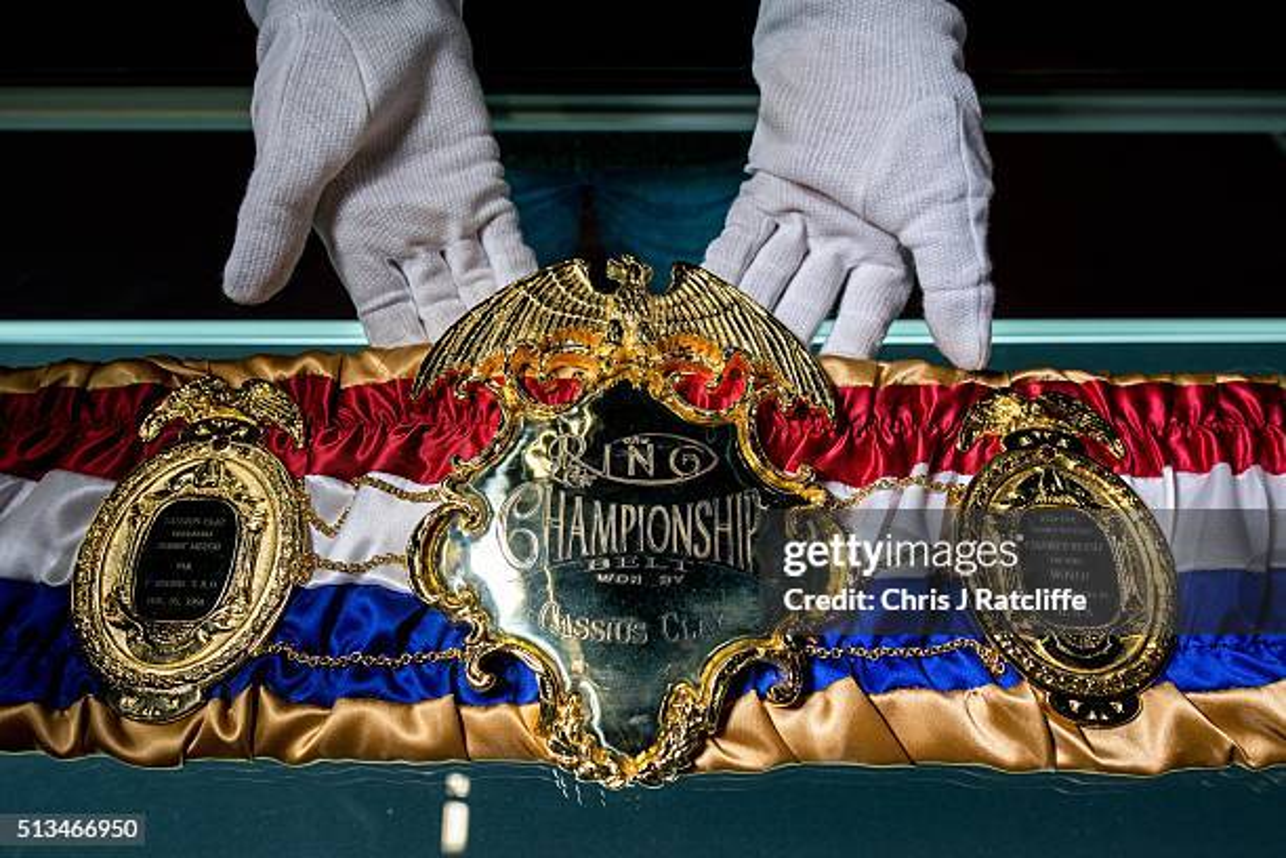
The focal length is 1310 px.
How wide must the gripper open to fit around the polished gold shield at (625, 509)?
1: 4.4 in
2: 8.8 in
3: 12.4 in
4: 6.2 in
4
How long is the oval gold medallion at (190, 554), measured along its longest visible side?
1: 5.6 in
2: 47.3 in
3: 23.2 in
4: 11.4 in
1
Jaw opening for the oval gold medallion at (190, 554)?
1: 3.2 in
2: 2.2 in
1
